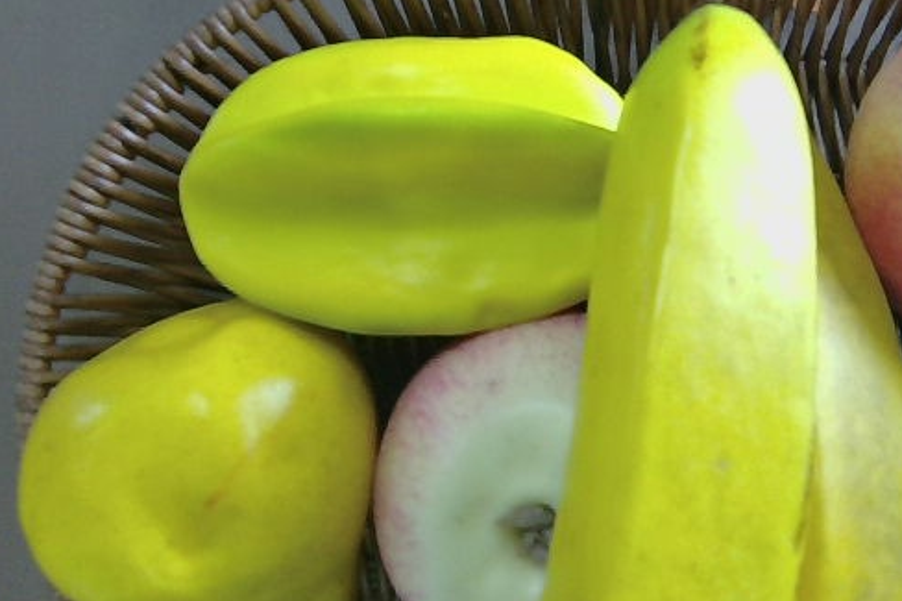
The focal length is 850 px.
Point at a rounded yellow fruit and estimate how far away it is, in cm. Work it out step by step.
Position in the image: (200, 459)
Edges: (36, 418), (363, 524)
Span in pixels = √((363 − 36)² + (524 − 418)²) = 344 px
Physical span ≈ 6.8 cm
Distance from the camera = focal length × physical span ÷ span in pixels = 850 × 6.8 ÷ 344 = 16.8 cm
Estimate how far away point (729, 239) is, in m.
0.136
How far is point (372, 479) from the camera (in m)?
0.177
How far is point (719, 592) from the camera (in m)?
0.128
